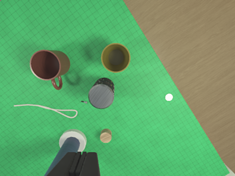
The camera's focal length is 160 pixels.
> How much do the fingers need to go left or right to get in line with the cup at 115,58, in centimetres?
1.3 centimetres to the right
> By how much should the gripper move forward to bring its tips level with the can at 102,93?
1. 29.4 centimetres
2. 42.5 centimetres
1
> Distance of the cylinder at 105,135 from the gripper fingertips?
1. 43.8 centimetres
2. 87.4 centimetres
1
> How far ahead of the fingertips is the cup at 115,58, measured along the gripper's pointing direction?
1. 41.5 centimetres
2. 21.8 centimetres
1
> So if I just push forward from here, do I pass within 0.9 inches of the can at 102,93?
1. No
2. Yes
1
